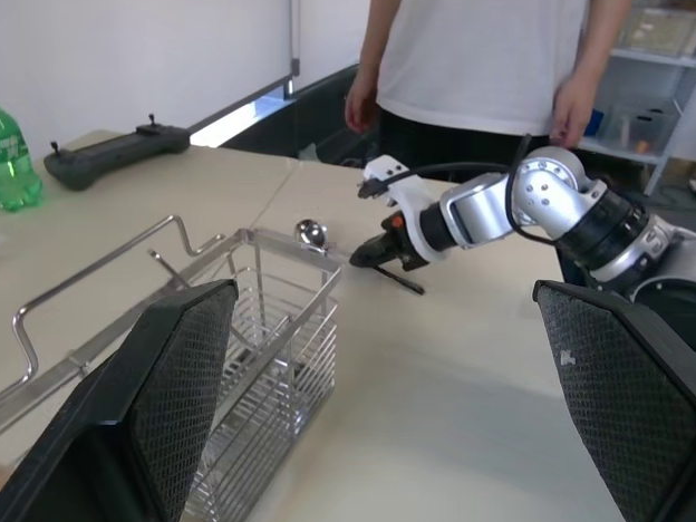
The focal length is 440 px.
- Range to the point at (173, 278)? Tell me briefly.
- The depth of the point at (173, 278) is 10.1 inches.
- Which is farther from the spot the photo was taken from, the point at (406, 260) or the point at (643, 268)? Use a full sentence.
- Between the point at (643, 268) and the point at (406, 260), the one that lies farther from the camera is the point at (406, 260).
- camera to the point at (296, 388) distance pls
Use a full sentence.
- Relative to the camera, the point at (296, 388) sits at a depth of 12.1 inches.
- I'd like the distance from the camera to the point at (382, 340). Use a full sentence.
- Relative to the camera, the point at (382, 340) sits at a depth of 15.8 inches.
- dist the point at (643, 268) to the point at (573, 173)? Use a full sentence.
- The estimated distance from the point at (573, 173) to the point at (643, 268) is 3.4 inches.
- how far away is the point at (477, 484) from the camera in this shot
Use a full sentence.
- The point at (477, 484) lies at roughly 11.9 inches from the camera.
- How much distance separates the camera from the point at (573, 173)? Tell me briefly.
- The point at (573, 173) is at a depth of 13.0 inches.
